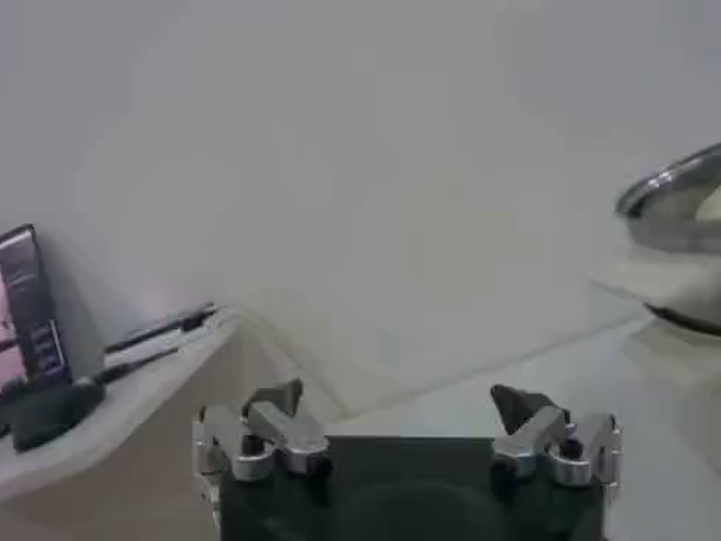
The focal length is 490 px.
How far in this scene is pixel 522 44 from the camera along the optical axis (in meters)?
0.606

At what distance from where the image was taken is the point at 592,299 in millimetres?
666

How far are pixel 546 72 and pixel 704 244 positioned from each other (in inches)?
16.52

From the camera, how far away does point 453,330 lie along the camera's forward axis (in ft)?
2.312

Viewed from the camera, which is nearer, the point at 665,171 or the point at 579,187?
the point at 665,171

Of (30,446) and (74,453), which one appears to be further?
(30,446)

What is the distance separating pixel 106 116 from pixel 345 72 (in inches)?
14.10

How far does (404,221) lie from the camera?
68.1 cm

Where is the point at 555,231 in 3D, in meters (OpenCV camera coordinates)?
(0.268, -0.053, 0.654)

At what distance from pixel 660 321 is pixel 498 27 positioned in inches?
17.21

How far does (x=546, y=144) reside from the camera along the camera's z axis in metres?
0.630

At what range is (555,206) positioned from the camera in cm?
64.7

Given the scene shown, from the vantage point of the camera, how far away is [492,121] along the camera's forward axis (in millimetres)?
634

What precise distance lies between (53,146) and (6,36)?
6.37 inches

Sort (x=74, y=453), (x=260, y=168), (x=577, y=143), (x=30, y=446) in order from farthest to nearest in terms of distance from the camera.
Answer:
(x=260, y=168), (x=577, y=143), (x=30, y=446), (x=74, y=453)

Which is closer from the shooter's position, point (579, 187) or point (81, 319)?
point (579, 187)

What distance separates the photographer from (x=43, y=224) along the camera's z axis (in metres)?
0.762

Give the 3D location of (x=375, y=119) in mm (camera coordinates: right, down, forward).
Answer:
(21, -204, 656)

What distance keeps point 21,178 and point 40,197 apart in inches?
1.57

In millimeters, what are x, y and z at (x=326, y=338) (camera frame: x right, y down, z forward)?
(-50, 103, 737)

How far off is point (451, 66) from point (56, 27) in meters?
0.559

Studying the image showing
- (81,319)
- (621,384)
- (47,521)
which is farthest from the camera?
(47,521)

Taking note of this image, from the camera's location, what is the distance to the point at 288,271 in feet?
2.370
